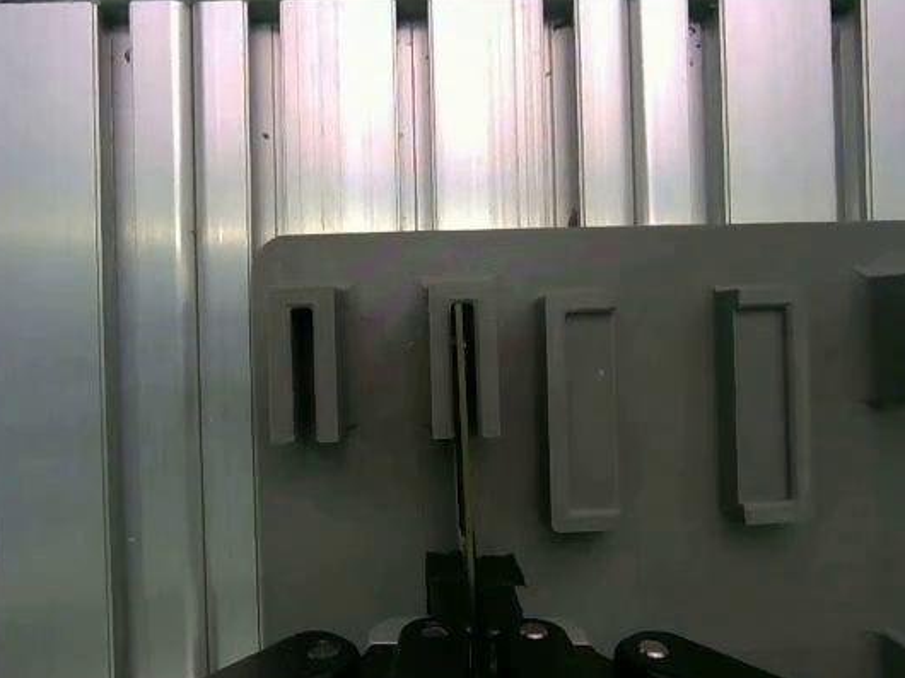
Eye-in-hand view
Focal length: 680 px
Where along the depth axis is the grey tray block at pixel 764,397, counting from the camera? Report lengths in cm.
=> The grey tray block at pixel 764,397 sits about 16.7 cm away.
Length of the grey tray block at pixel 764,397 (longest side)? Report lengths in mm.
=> Maybe 58 mm.
